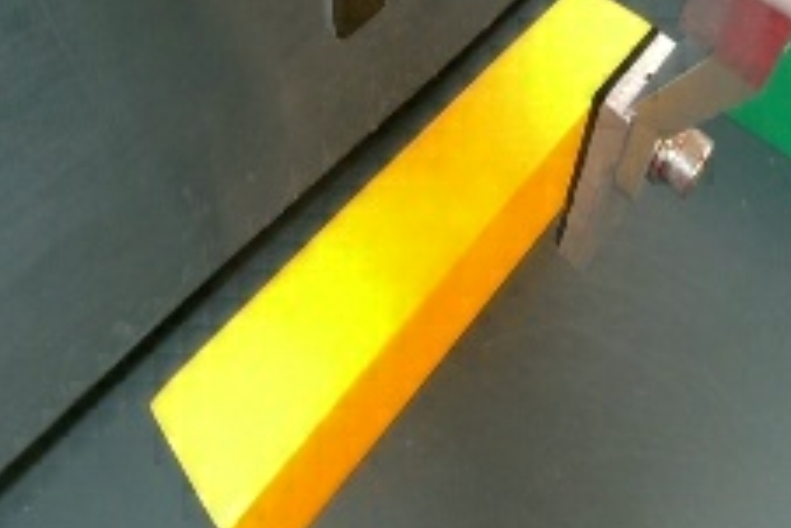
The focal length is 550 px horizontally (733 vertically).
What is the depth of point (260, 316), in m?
0.157
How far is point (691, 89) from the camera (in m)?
0.100
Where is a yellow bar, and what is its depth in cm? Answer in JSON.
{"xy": [288, 396], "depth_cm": 14.5}
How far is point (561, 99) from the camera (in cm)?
19.6
